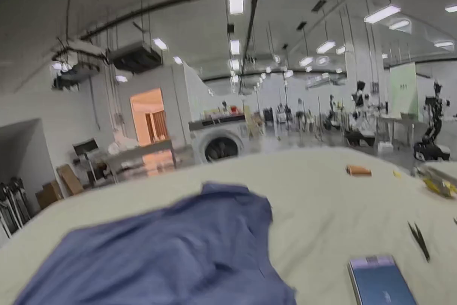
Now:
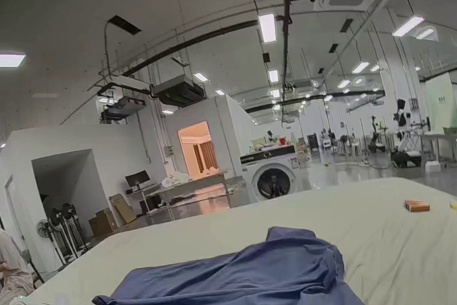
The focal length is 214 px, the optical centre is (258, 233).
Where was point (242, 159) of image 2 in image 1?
[191, 126]
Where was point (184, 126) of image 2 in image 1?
[137, 93]
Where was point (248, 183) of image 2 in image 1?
[195, 150]
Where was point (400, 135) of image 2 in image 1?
[356, 114]
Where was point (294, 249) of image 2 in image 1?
[224, 200]
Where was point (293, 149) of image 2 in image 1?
[244, 118]
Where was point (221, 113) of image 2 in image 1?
[176, 80]
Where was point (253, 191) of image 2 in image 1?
[200, 158]
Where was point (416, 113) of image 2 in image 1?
[375, 96]
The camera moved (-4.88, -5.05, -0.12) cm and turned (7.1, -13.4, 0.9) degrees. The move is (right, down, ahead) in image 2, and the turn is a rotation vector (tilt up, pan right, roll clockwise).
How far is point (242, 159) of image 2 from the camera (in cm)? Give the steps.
Same point in image 1: (191, 126)
Lens distortion: too large to triangulate
Estimated depth ≈ 212.9 cm
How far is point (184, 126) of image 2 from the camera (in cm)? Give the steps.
Same point in image 1: (137, 93)
Lens distortion: too large to triangulate
Estimated depth ≈ 652.7 cm
